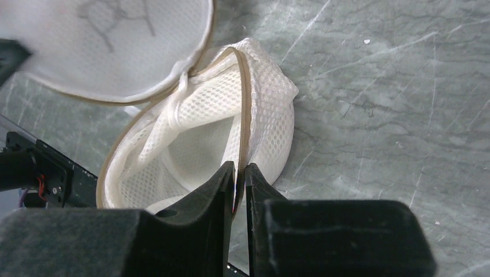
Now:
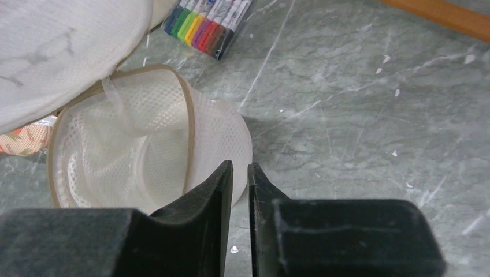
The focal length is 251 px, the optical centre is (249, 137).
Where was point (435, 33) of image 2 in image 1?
out of view
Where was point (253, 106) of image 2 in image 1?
[326, 30]
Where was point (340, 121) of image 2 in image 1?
[463, 70]
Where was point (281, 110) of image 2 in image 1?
[366, 41]
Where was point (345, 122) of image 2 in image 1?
[473, 73]
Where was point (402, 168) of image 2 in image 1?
out of view
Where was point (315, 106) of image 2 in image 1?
[426, 40]
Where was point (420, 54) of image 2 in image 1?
out of view
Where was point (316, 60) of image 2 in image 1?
out of view
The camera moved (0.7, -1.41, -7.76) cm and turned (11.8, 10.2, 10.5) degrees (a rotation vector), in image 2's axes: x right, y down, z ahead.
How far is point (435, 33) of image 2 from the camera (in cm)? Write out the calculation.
Same point in image 1: out of view, so can't triangulate
Depth ≈ 26.8 cm
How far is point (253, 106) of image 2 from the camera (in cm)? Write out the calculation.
Same point in image 1: (326, 30)
Lens distortion: small
Without the rotation = (326, 30) rotated by (-11.8, -10.2, -10.5) degrees = (262, 82)
Shift in y = 82 - 106 = -24 px
Pixels from centre = 82 - 137 = -55 px
Depth = (focal length * move down - pixels from centre * move ahead) / shift = (251 * (-1.41) - (-55) * (-7.76)) / (-24) = (-353.91 - 426.8) / (-24) = -780.71 / (-24) = 32.5 cm
